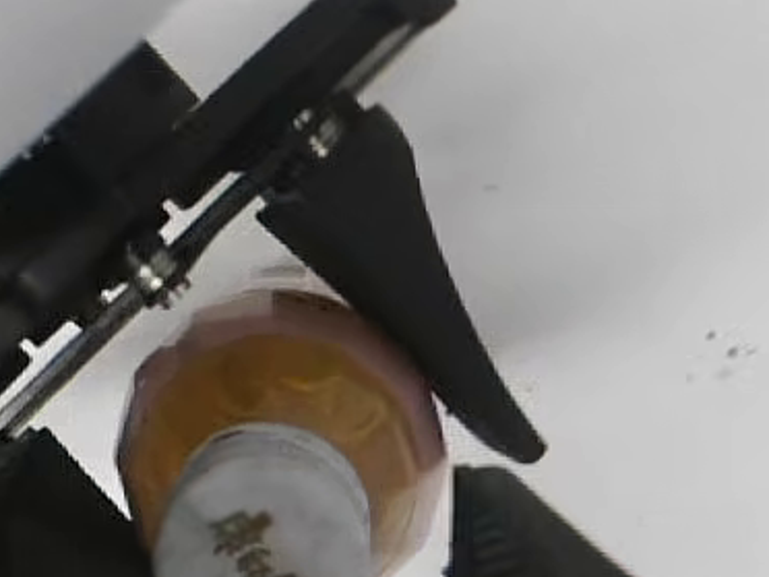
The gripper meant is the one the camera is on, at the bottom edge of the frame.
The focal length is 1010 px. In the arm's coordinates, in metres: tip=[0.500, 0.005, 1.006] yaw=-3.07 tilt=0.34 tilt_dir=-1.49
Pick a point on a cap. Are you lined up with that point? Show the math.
Cap: pixel (263, 567)
Where the gripper would land: (235, 513)
Offset right in the picture ~ 0.003 m
Offset up in the picture ~ -0.007 m
Picture right, in the arm's axes = (cos(yaw), sin(yaw)) = (cos(-3.07), sin(-3.07)) = (-0.997, -0.072)
Picture up, in the arm's axes = (-sin(yaw), cos(yaw)) = (0.072, -0.997)
Move = offset right * picture right + offset up * picture up = 0.003 * (-0.997, -0.072) + (-0.007) * (0.072, -0.997) = (-0.003, 0.007) m
New position = tip + move = (0.500, 0.005) + (-0.003, 0.007) = (0.497, 0.012) m
Length of the move = sqrt((-0.003)**2 + 0.007**2) = 0.008 m
Lined up (within 0.02 m)? 0.008 < 0.02, so yes
